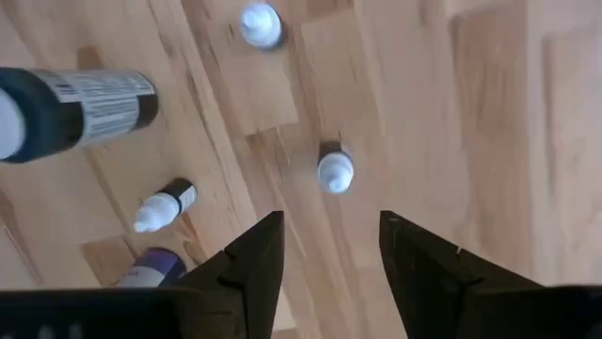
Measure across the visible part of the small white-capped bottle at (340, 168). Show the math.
Physical size ≈ 1.7 cm
Edges: (318, 168), (353, 168)
Size in the image = 353 − 318 = 35 px
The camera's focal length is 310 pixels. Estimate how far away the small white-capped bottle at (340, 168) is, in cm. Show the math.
Distance = focal length × physical size / size in the image = 310 × 1.7 / 35 = 15.1 cm
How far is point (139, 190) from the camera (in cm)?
19.7
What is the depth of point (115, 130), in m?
0.145
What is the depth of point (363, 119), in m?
0.174
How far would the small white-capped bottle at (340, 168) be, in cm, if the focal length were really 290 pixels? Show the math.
Distance = focal length × physical size / size in the image = 290 × 1.7 / 35 = 14.1 cm
